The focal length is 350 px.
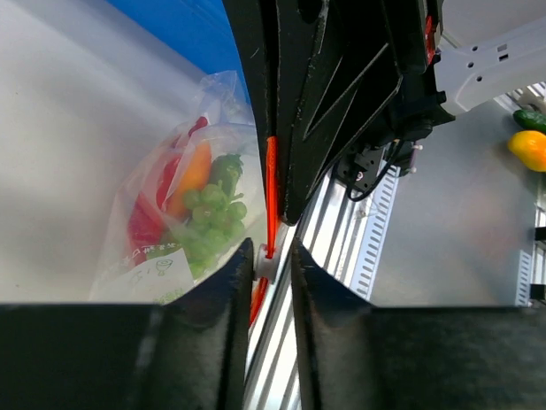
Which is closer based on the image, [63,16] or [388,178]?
[63,16]

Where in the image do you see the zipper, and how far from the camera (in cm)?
[271,180], 14.0 cm

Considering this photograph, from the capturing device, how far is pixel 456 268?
0.575 meters

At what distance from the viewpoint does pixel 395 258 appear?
51.8 centimetres

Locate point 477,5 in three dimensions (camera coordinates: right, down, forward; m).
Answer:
(0.369, -0.359, 0.615)

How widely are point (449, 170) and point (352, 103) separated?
0.535m

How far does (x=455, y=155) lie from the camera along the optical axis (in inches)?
24.54

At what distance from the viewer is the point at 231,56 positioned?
14.32 inches

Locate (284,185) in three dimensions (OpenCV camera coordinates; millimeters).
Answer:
(5, -8, 143)

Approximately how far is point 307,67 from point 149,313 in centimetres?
10.9

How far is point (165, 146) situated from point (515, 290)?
666 millimetres

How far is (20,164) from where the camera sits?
12.97 inches

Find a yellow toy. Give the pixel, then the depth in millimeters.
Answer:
(534, 150), 671 millimeters

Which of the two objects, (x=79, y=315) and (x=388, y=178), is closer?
(x=79, y=315)

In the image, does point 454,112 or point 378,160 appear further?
point 378,160

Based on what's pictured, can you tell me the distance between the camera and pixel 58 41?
362mm

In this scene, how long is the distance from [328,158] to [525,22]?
0.703 m

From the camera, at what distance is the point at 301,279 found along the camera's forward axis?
0.328 ft

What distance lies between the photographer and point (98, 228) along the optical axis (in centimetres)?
35.0
